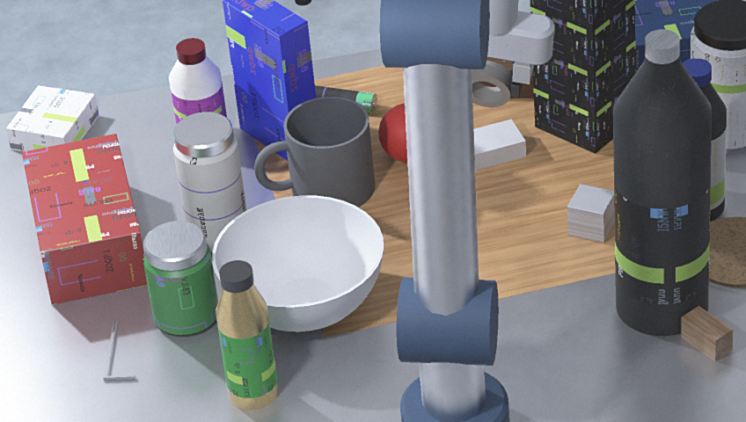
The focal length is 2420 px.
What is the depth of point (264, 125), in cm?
252.7
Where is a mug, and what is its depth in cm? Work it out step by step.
Location: (325, 151)
Opposite edges: (311, 195), (328, 97)
Size in pixels = √((328 - 311)² + (195 - 97)²) = 99 px
Physical size ≈ 10.5 cm
Depth = focal length · physical size / size in pixels = 2420 · 10.5 / 99 = 256.7 cm
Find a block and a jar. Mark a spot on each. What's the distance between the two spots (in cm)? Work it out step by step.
Block: at (706, 333), depth ≈ 223.5 cm
Jar: at (208, 172), depth ≈ 234.8 cm
Difference in the image plane ≈ 49.2 cm
Depth difference = 234.8 - 223.5 = 11.3 cm
Distance = √(difference in the image plane² + depth difference²) = √(49.2² + 11.3²) = 50.5 cm
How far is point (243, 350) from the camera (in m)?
2.191
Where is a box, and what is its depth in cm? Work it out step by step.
Location: (84, 219)
Opposite edges: (36, 228), (134, 208)
Size in pixels = √((134 - 36)² + (228 - 208)²) = 100 px
Physical size ≈ 9.7 cm
Depth = focal length · physical size / size in pixels = 2420 · 9.7 / 100 = 234.7 cm
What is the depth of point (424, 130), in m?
1.994
